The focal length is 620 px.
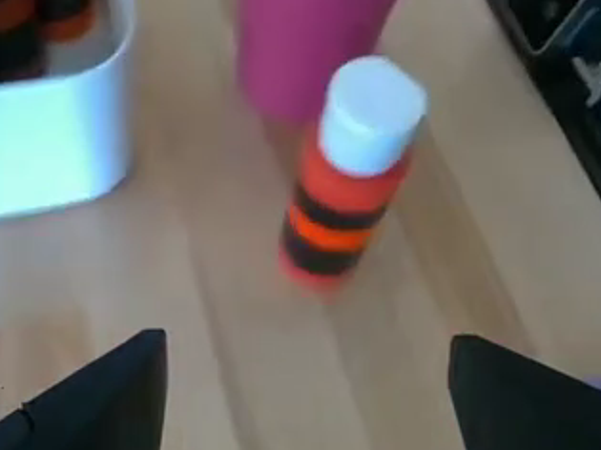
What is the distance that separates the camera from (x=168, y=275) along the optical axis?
0.241m

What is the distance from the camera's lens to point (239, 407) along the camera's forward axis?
0.729 feet

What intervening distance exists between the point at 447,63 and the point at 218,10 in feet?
0.385

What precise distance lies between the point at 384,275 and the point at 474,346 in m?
0.155

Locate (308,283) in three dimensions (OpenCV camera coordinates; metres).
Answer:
(0.002, 0.023, 0.244)

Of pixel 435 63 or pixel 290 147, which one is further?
pixel 435 63

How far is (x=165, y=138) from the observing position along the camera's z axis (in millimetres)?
272

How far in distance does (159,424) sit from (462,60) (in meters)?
0.269

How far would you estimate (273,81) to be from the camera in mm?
267

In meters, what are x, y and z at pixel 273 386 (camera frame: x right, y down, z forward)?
(-0.010, 0.060, 0.228)

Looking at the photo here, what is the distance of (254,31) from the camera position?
25.1 centimetres

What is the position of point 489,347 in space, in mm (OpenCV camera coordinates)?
(29, 19, 99)

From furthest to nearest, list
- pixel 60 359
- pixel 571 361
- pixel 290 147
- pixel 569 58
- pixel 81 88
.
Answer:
pixel 569 58, pixel 290 147, pixel 571 361, pixel 60 359, pixel 81 88

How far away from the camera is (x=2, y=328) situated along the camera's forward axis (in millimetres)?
221

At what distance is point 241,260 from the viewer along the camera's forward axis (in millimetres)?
249

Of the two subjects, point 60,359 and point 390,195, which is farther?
point 60,359

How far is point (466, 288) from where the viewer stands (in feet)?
0.849

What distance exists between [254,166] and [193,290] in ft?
0.210

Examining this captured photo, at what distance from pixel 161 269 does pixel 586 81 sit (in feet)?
0.728

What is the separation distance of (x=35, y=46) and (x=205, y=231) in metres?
0.109

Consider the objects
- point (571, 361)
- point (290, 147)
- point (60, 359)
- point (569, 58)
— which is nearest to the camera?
point (60, 359)

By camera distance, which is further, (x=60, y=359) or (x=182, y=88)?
(x=182, y=88)

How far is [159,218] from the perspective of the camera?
253 millimetres
